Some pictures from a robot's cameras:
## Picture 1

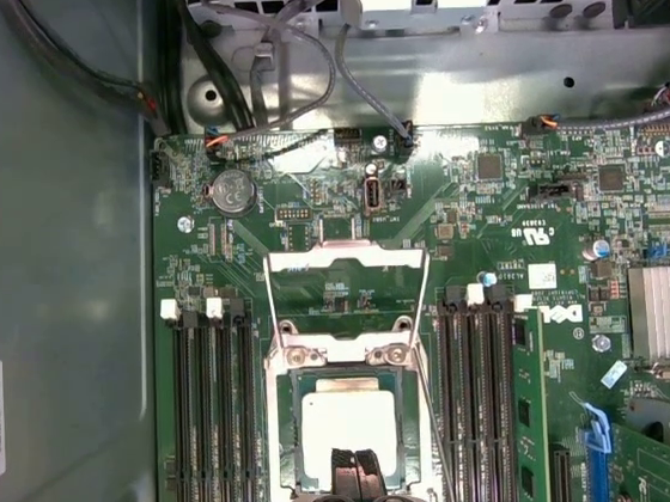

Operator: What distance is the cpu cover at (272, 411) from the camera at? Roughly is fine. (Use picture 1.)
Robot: 0.22 m
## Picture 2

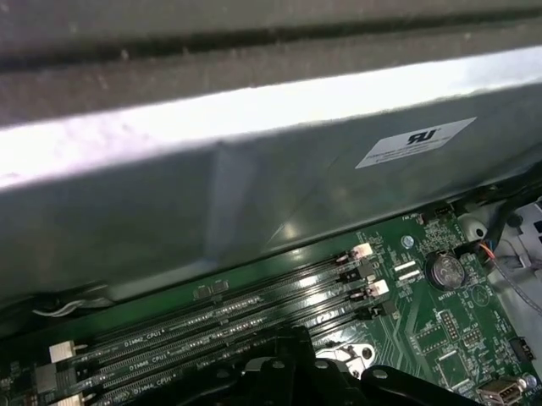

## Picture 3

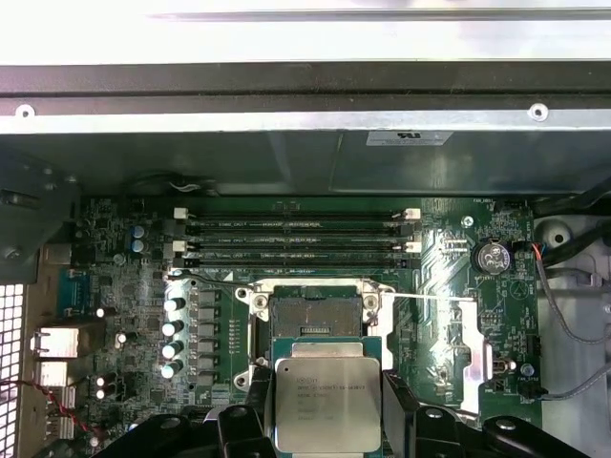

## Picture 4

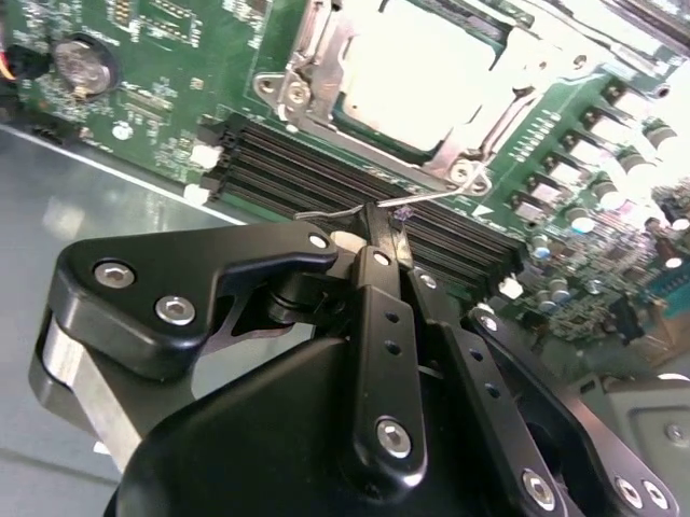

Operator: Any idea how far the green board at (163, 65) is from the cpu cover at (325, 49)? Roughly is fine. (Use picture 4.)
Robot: 0.06 m
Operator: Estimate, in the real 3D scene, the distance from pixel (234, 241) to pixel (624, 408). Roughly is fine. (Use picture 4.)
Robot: 0.18 m
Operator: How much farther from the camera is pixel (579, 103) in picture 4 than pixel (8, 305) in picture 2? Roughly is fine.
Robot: 0.04 m
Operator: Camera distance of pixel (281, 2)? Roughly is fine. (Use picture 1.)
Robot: 0.23 m
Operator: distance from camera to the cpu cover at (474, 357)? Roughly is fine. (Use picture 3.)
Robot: 0.19 m
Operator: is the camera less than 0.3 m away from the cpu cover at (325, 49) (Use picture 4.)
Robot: yes
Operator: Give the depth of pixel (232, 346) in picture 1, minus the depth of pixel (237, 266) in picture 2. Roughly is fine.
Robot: 0.04 m
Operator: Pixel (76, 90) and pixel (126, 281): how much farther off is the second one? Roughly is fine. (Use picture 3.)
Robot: 0.15 m
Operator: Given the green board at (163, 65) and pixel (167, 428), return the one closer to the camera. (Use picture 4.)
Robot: pixel (167, 428)
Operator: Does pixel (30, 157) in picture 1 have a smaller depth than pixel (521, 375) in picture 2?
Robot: yes
